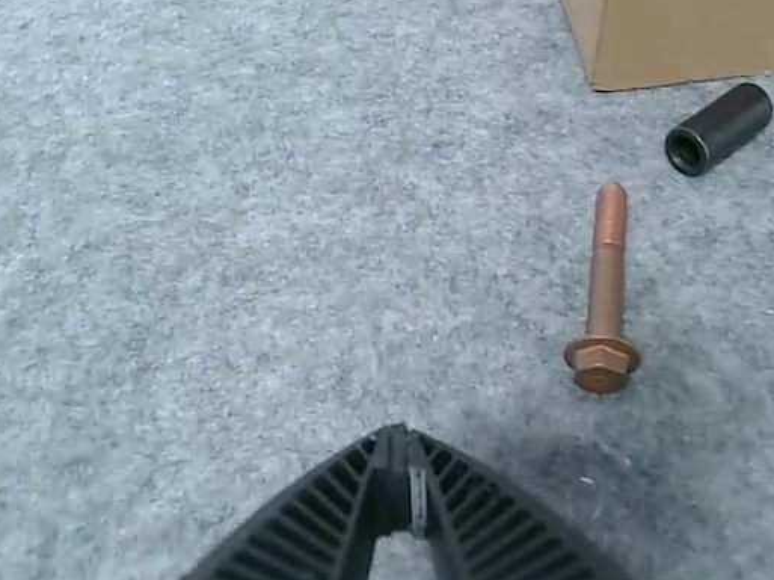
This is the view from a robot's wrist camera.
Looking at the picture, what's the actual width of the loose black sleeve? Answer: 0.7 inches
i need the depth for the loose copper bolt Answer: 7.9 inches
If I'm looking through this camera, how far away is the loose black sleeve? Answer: 8.9 inches
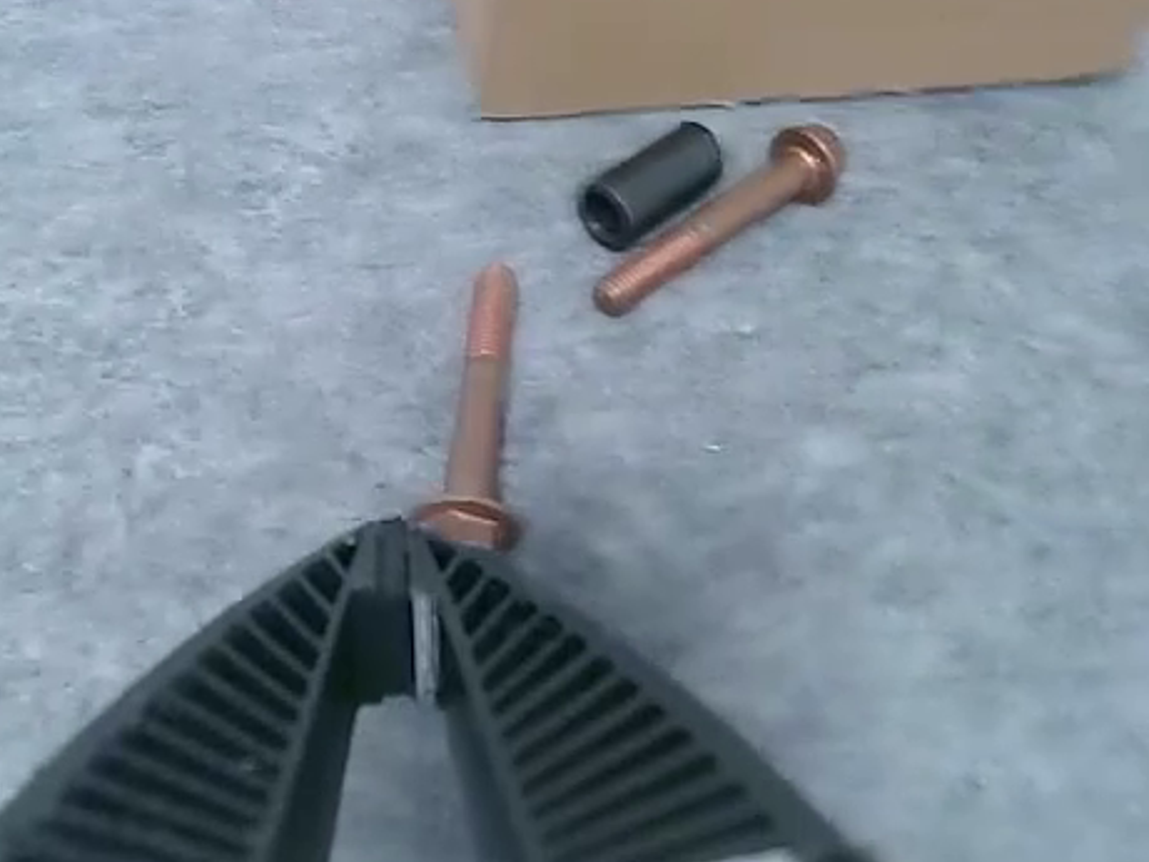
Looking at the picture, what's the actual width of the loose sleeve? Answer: 0.7 inches
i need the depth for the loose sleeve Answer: 10.2 inches
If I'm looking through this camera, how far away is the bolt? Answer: 8.9 inches
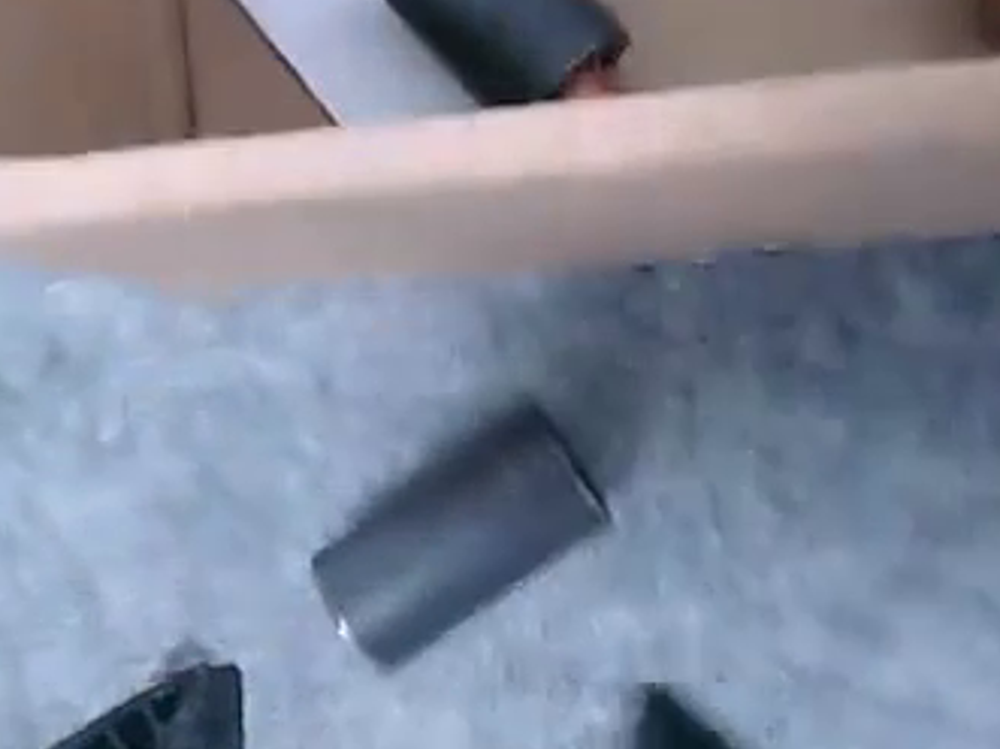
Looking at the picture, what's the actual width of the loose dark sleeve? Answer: 0.7 inches
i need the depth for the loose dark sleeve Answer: 6.3 inches
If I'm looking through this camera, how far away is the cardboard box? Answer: 4.3 inches
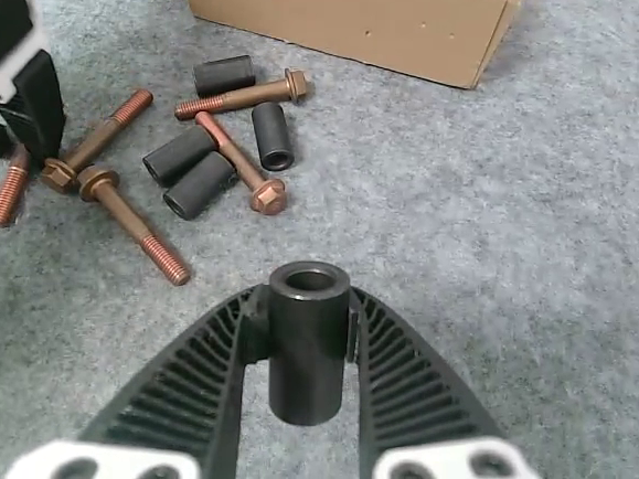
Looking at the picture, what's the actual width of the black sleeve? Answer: 0.8 inches
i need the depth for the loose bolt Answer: 9.4 inches
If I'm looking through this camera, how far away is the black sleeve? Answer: 4.8 inches
